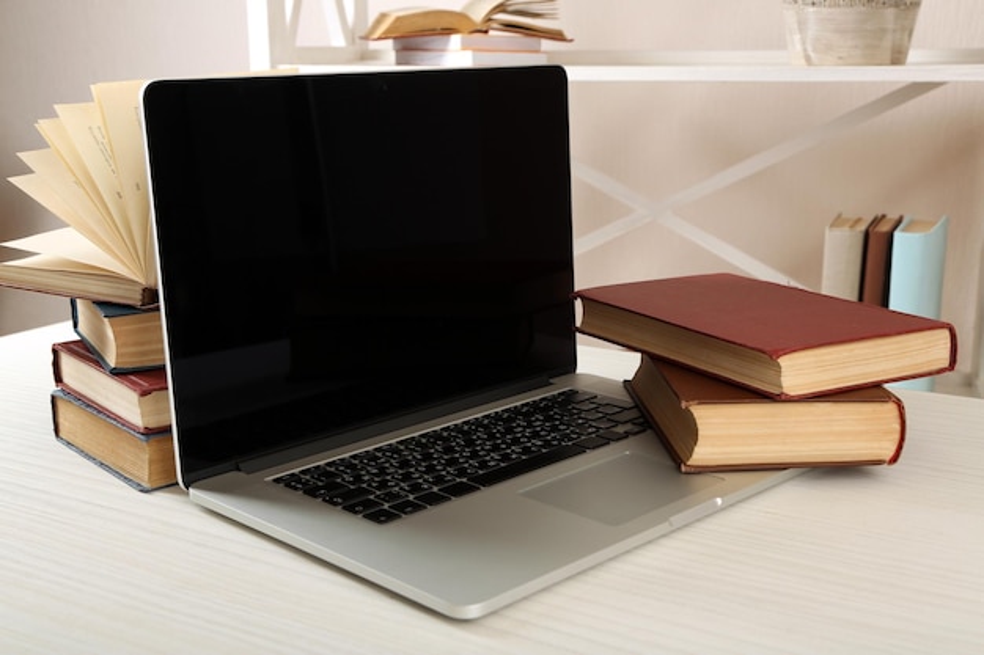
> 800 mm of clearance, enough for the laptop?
yes
